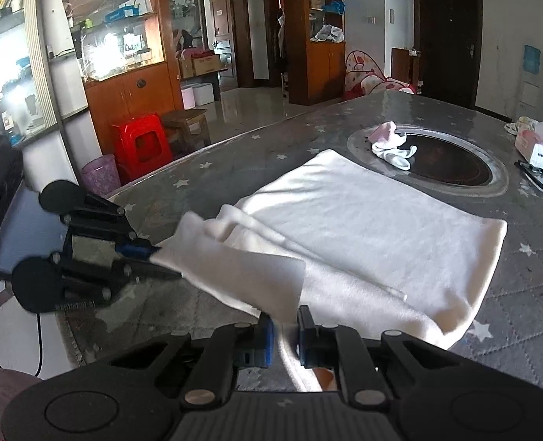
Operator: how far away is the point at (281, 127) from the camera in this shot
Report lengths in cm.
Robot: I'd say 59.7 cm.
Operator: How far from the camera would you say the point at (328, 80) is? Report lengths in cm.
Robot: Maybe 339.1 cm.
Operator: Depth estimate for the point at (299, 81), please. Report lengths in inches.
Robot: The depth is 127.0 in.
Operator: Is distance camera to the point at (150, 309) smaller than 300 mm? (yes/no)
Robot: yes
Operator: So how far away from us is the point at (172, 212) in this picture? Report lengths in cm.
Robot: It's roughly 35.8 cm from the lens.
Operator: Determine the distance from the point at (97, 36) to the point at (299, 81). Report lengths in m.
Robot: Looks like 2.382 m.
